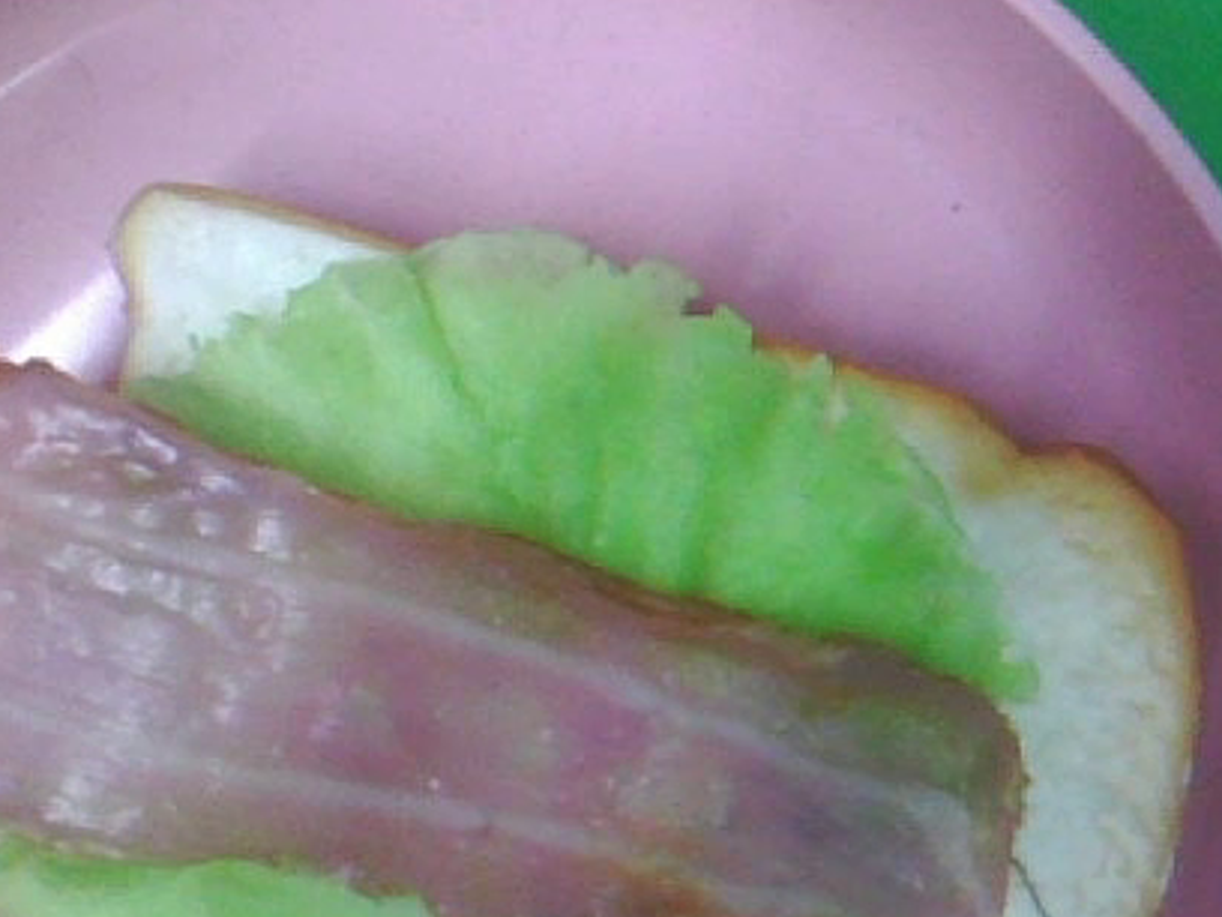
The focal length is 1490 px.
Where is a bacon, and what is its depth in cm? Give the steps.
Location: (94, 633)
Edges: (353, 882), (473, 527)
Apparent span = sqrt((473 - 353)^2 + (882 - 527)^2) = 375 px
True span ≈ 4.2 cm
Distance = focal length * true span / apparent span = 1490 * 4.2 / 375 = 16.7 cm
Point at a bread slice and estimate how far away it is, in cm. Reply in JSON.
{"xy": [1079, 546], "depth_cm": 17.6}
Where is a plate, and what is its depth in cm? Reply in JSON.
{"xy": [932, 187], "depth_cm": 17.9}
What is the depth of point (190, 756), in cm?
16.0
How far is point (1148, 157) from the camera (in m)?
0.16
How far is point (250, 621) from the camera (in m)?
0.16
